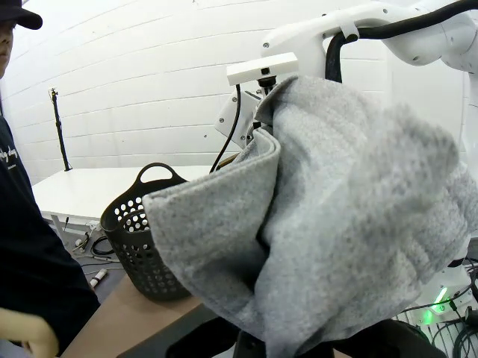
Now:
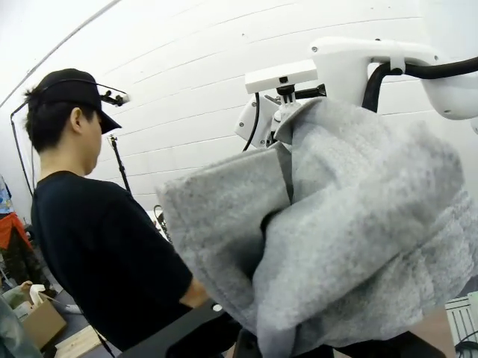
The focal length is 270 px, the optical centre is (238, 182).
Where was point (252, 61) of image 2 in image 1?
[198, 27]
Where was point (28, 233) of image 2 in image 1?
out of view
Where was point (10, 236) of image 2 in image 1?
out of view
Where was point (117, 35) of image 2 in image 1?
out of view
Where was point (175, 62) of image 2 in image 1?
[126, 24]
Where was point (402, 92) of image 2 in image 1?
[348, 71]
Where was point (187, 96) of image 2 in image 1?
[132, 58]
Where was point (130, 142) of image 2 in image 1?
[71, 103]
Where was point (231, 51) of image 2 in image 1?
[180, 17]
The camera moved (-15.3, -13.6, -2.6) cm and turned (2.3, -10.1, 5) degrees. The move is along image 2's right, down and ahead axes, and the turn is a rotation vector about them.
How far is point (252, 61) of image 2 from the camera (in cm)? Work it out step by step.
Match in image 1: (198, 27)
Lens distortion: too large to triangulate
Estimated depth ≈ 162.5 cm
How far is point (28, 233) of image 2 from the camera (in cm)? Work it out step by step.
Match in image 1: out of view, so can't triangulate
Estimated depth ≈ 353.3 cm
